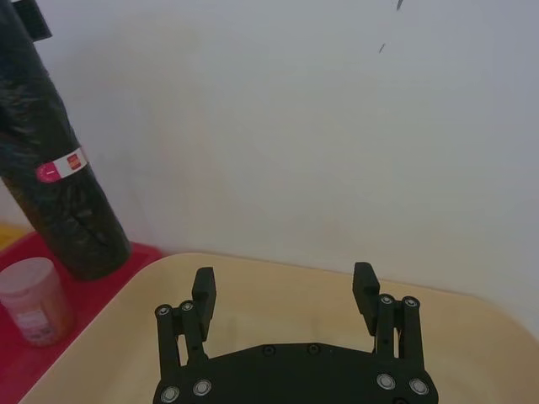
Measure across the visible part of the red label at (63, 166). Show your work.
Real span ≈ 2.4 cm
Endpoints: (38, 178), (84, 157)
Span in the image = √((84 − 38)² + (178 − 157)²) = 51 px
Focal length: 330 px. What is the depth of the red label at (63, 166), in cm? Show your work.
Distance = focal length × real span / span in the image = 330 × 2.4 / 51 = 15.5 cm
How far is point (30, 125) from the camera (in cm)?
15.3
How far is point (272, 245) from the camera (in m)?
0.341
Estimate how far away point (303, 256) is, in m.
0.337
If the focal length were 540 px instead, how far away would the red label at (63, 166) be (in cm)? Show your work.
Distance = focal length × real span / span in the image = 540 × 2.4 / 51 = 25.4 cm
